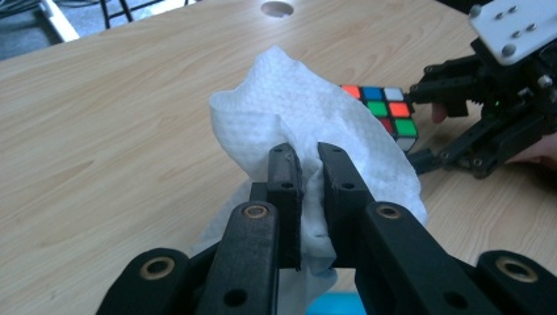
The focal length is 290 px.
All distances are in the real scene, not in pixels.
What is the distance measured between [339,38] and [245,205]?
14.81 inches

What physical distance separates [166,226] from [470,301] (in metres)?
0.209

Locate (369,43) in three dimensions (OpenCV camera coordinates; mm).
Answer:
(127, -156, 389)

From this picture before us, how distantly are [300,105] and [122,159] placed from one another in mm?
194

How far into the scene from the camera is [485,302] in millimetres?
45

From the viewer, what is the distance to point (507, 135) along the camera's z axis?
209mm

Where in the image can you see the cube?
[384,112]

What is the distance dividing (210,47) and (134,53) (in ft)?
0.298

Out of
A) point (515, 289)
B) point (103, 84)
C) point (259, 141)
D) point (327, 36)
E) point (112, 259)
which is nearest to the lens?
point (515, 289)

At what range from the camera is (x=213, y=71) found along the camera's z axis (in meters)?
0.331

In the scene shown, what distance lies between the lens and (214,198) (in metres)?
0.234

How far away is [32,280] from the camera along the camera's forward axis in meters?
0.189

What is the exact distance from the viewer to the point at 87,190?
22.9 cm

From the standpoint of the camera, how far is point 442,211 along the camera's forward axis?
0.241 m

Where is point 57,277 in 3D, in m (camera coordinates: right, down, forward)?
(-0.148, 0.081, 0.190)

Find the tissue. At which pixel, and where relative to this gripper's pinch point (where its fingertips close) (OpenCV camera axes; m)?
(309,112), offset (0.003, -0.026, 0.012)

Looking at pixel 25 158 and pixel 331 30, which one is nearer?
pixel 25 158

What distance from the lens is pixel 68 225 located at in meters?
0.212

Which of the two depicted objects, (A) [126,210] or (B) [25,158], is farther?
(B) [25,158]
